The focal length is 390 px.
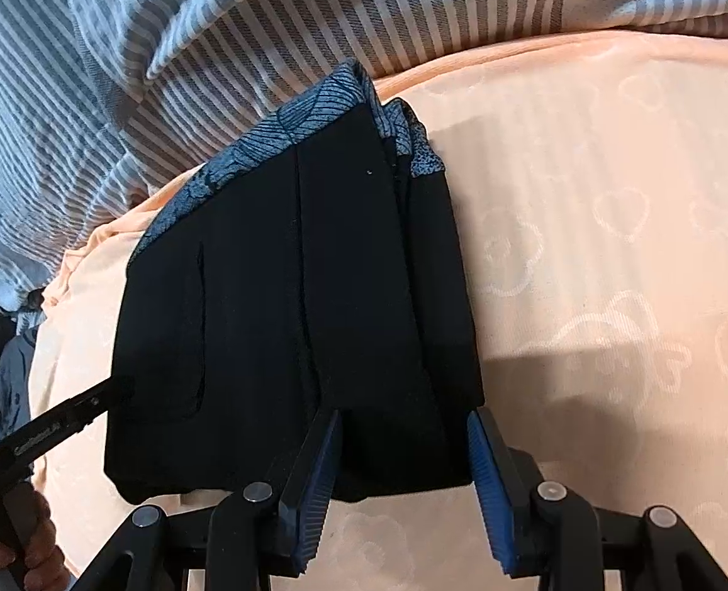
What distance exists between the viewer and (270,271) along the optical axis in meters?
0.17

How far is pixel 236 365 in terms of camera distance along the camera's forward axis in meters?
0.17

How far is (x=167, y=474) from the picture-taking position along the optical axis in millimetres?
193

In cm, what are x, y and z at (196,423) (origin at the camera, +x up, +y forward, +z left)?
(-6.5, 18.4, 9.0)

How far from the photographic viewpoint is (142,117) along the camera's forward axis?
287 mm

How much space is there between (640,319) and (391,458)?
0.13 meters

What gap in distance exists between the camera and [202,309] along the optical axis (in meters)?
0.20

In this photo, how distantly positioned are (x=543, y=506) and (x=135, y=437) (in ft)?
0.81

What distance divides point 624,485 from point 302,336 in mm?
152

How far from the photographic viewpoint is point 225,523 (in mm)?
66

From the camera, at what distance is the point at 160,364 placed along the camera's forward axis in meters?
0.21

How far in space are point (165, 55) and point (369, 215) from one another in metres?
0.22

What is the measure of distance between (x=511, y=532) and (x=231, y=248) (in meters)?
0.18

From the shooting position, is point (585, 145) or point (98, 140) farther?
point (98, 140)

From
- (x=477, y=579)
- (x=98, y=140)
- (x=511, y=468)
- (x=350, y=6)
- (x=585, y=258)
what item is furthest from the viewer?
(x=98, y=140)

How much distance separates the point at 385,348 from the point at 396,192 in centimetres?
6.4

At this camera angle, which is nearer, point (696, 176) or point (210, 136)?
point (696, 176)

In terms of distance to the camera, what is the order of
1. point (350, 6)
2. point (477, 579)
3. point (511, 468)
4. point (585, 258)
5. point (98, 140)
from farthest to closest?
point (98, 140) > point (350, 6) > point (585, 258) > point (477, 579) > point (511, 468)

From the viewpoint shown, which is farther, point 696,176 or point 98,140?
point 98,140

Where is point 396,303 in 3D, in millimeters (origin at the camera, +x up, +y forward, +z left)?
(-3, 137, -12)

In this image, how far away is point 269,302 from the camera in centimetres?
16.8

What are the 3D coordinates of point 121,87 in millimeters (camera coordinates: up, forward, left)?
(180, 249, 211)

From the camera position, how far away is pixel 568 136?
19.1cm
